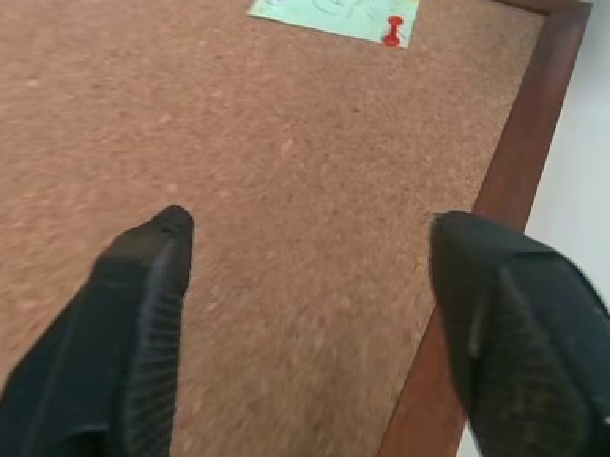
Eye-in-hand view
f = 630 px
### At what distance from the camera does the spot at [24, 180] appear?
I'd say 8.2 in.

### Say the depth of the spot at [180, 182].
I'd estimate 8.4 in.

### Is it the case that the spot at [200, 293] lies farther from the camera than the spot at [572, 133]?
No.

### How far from the camera would you say the spot at [14, 227] is?
Roughly 7.7 in from the viewpoint.

### Tell me the distance from the viewpoint to the spot at [98, 120].
Its depth is about 9.1 in.

### Could you estimate how far the spot at [539, 234] is from the camera?
Estimated at 8.4 in.

